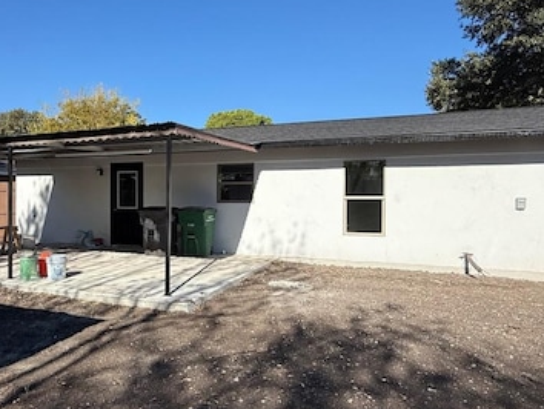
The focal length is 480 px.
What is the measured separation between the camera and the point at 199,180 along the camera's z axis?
1051 centimetres

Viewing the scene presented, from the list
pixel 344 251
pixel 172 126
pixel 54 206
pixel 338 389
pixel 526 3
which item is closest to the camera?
pixel 338 389

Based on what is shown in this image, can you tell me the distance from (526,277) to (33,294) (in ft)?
25.5

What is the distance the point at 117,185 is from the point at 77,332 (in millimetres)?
7254

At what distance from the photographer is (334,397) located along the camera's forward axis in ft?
11.7

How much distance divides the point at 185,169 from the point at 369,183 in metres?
3.92

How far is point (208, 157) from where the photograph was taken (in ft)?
34.1

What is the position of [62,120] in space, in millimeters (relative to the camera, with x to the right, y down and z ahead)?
(-13225, -5287, 28843)

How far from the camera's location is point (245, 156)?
1013cm

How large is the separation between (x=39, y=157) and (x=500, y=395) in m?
11.3

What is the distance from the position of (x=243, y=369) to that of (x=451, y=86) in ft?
63.3

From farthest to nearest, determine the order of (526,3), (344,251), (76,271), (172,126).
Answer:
(526,3), (344,251), (76,271), (172,126)

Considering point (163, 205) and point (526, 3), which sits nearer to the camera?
point (163, 205)

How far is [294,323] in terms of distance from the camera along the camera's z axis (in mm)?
5399

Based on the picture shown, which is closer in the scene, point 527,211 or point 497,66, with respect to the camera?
point 527,211

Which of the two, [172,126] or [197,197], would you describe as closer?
[172,126]

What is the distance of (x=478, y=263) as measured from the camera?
879cm

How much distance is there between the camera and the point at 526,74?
19.5 m

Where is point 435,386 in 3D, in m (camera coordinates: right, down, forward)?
(1.20, 1.37, 3.86)

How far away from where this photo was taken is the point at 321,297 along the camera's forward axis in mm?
6701

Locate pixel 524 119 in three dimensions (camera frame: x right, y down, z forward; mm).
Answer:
(4286, -1477, 9084)

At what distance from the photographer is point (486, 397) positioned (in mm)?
3740

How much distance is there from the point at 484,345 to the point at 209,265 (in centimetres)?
516
